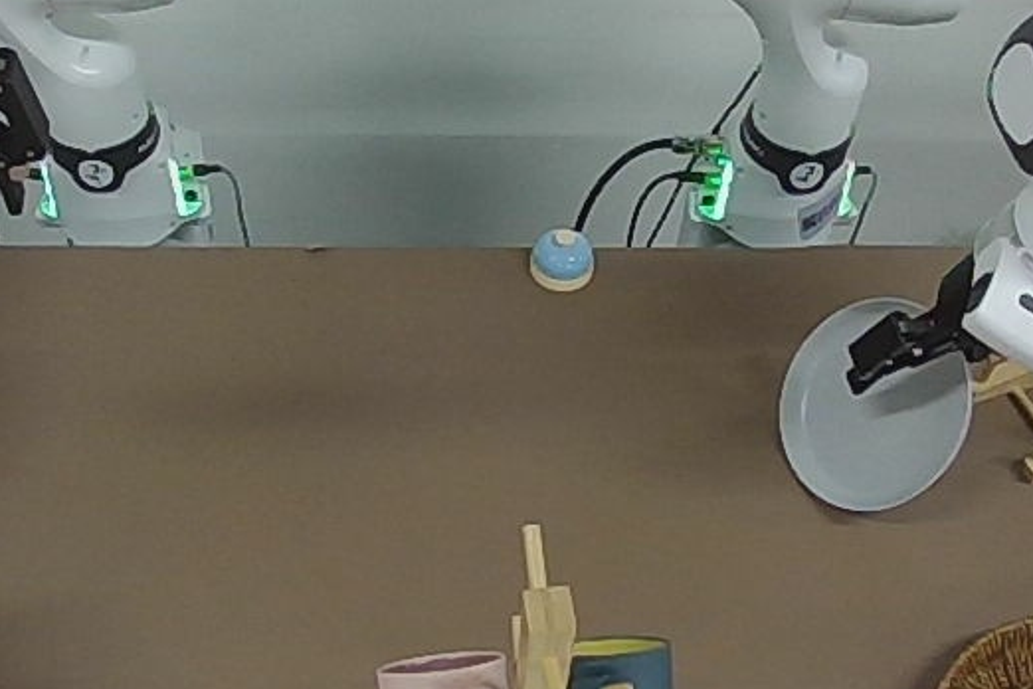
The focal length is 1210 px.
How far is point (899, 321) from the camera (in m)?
0.925
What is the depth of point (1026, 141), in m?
0.803
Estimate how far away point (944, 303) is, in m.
0.914
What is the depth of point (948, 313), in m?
0.912
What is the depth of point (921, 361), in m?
0.954
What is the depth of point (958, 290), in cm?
90.1
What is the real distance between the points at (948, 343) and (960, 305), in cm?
5.0
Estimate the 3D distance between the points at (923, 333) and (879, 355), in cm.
3.5
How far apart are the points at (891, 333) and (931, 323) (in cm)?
3.4
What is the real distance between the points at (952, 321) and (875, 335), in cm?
5.8
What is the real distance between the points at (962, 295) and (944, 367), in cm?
15.7
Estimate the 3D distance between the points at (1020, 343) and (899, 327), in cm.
11.1
